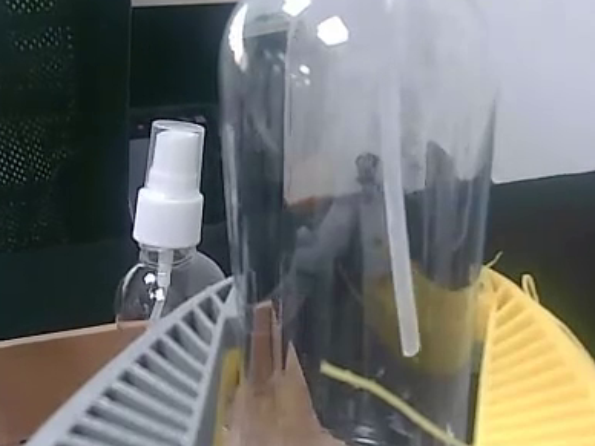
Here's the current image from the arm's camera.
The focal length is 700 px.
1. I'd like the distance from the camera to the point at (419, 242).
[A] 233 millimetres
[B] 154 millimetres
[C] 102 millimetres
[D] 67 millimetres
C
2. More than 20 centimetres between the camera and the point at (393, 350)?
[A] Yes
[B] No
B
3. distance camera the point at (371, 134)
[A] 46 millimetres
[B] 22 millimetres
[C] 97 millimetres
C
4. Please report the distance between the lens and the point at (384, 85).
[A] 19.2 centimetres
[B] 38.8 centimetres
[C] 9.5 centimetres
C
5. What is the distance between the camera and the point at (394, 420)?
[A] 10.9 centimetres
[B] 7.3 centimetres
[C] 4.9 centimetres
A
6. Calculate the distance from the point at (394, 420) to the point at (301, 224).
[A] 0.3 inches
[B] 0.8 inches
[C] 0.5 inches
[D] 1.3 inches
D
